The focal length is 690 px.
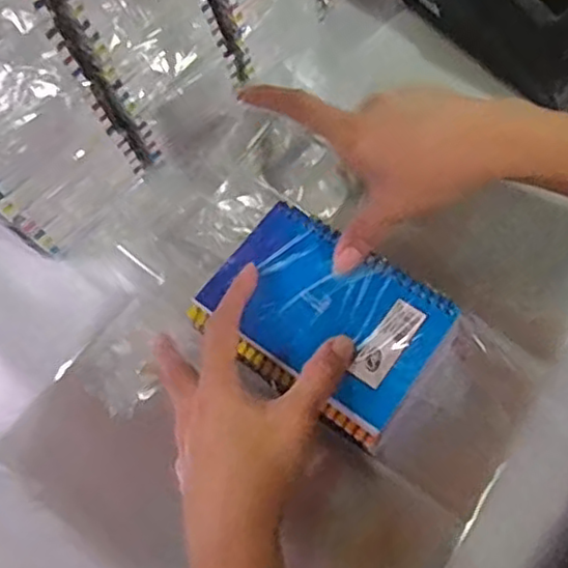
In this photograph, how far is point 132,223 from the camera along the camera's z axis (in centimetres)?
50.1

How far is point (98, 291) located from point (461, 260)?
0.244 meters

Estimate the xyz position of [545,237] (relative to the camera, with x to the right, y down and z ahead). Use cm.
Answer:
(17.0, -3.1, 42.9)

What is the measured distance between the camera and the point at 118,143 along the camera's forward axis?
474 millimetres

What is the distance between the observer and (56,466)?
1.399ft

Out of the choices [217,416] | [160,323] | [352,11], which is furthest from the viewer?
[352,11]

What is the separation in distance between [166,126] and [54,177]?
0.298 feet

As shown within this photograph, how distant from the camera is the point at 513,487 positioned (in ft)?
1.287

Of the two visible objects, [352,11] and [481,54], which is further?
[352,11]

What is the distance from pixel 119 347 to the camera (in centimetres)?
45.9

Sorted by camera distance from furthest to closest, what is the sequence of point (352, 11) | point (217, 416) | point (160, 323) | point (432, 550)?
point (352, 11) → point (160, 323) → point (432, 550) → point (217, 416)

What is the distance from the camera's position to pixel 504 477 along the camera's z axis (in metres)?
0.395

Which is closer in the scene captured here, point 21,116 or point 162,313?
point 21,116

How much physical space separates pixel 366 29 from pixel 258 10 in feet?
0.367

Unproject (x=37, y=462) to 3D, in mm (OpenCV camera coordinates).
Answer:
(-138, 98, 426)

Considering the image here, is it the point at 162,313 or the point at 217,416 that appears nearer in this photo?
the point at 217,416

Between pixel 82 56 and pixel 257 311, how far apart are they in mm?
182

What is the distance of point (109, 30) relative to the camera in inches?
15.92

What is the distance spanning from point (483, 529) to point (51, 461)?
248 mm

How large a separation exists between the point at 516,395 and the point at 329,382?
12.6 cm

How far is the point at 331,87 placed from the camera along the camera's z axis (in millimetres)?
528

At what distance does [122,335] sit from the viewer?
1.518 ft

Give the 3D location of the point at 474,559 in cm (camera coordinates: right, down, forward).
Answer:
(10.3, 14.4, 38.0)
